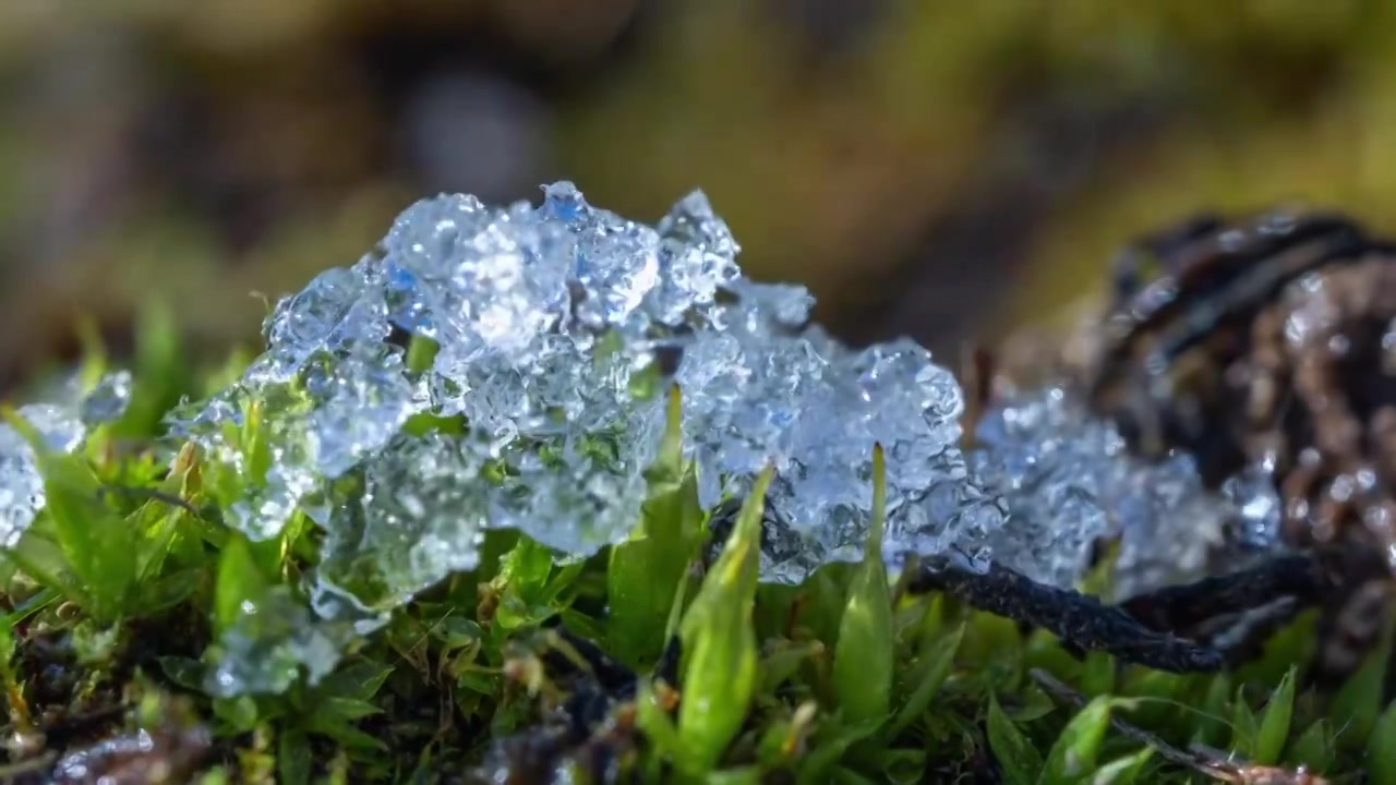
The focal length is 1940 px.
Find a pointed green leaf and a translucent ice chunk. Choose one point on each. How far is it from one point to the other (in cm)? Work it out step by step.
Pointed green leaf: pixel (723, 642), depth ≈ 4.7 cm
Translucent ice chunk: pixel (577, 401), depth ≈ 5.2 cm
Difference in the image plane ≈ 0.7 cm
Depth difference = 5.2 − 4.7 = 0.5 cm
Distance = √(difference in the image plane² + depth difference²) = √(0.7² + 0.5²) = 0.9 cm
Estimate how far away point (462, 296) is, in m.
0.051
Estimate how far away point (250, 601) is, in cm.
4.9
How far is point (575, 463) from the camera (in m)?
0.051
